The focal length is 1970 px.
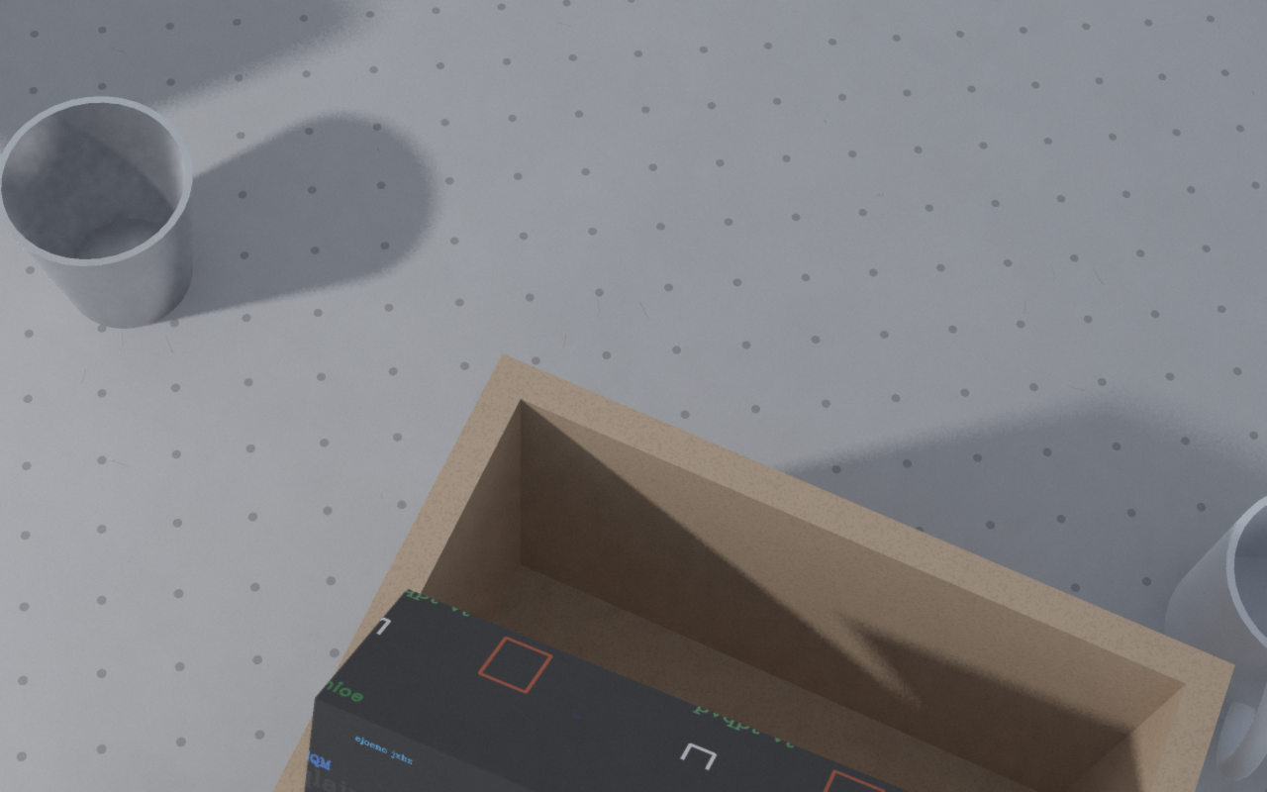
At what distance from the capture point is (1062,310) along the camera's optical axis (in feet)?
2.87

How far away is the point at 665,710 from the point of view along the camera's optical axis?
57.7cm

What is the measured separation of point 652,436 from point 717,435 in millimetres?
189

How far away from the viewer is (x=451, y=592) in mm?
682

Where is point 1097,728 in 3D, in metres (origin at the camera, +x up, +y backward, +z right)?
(-0.117, -0.695, 0.164)

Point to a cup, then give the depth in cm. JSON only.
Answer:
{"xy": [103, 207], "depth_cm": 85.3}

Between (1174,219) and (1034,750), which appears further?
(1174,219)

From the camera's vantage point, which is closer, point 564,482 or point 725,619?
point 564,482

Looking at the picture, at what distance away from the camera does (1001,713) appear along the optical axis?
723 millimetres

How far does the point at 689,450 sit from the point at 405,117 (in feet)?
1.02

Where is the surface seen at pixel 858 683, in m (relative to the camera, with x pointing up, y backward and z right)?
(-0.111, -0.761, 0.087)

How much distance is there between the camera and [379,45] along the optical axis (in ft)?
2.99

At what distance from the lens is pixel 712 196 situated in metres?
0.89

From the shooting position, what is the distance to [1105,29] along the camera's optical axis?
0.94 metres

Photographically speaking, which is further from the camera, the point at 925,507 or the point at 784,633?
the point at 925,507

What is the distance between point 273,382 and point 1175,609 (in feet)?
1.27

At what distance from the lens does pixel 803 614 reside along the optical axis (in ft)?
2.36
